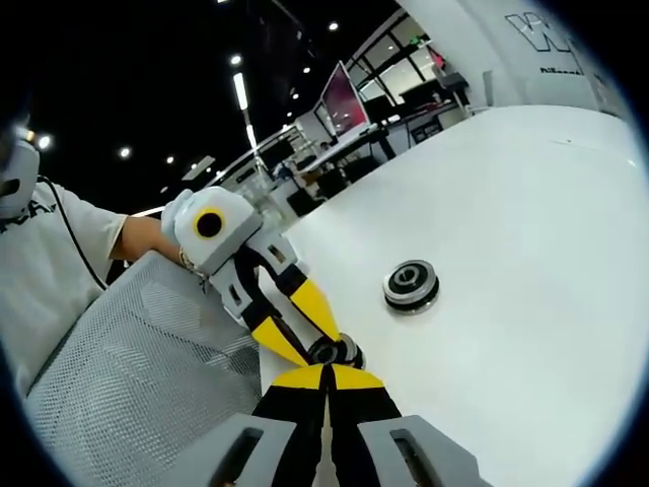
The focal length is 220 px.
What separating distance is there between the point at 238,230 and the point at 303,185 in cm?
347.0

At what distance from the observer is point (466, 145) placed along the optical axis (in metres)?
0.338

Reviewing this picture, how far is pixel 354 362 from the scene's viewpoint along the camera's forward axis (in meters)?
0.126

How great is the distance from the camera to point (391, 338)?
0.452 feet

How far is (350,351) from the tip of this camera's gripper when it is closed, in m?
0.011

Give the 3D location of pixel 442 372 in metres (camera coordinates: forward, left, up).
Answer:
(0.096, -0.065, -0.067)

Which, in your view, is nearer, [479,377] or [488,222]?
[479,377]

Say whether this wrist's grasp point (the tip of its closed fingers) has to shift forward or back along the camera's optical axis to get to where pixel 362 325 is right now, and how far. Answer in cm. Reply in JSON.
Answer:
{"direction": "forward", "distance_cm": 3.8}

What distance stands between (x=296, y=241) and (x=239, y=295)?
0.261 metres

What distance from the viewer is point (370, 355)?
13.6 centimetres

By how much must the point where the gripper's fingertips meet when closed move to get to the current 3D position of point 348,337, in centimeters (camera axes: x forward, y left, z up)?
(1.2, -1.0, 0.7)

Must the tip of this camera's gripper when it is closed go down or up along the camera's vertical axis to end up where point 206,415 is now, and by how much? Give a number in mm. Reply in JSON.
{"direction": "down", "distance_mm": 82}

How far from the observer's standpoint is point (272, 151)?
117.82 inches

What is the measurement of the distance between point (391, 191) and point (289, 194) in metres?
3.190

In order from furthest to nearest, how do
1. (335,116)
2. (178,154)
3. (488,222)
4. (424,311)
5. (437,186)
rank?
(178,154) → (335,116) → (437,186) → (488,222) → (424,311)

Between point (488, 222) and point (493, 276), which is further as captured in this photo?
point (488, 222)

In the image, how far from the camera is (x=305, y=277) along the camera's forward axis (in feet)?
0.516

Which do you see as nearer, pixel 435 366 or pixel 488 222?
pixel 435 366

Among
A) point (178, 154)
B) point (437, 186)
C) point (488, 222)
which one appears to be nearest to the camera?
point (488, 222)

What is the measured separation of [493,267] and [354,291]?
0.127 metres

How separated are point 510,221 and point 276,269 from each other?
213 millimetres

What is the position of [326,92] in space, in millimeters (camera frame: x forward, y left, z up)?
(649, 6, 620)

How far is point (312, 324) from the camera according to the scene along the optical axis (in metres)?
0.145

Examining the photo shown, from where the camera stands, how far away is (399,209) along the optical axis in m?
0.285

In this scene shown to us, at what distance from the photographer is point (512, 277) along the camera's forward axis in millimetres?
107

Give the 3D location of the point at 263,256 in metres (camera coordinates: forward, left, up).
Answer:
(0.180, 0.056, -0.001)

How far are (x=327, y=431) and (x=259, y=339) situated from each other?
0.263 ft
